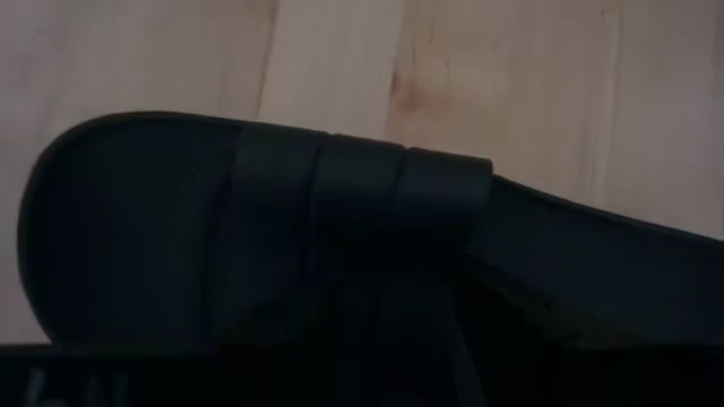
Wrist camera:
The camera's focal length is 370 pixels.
Guess how far the point at (656, 217) is from the lens.
14.8 cm.

Compute the norm of the vector from the point at (274, 149) to the point at (453, 32).
9.1 cm.

How far back from the lens is the point at (628, 18)?
15.2 cm.

Looking at this photo, what's the depth of the point at (333, 176)?
9.5 cm.

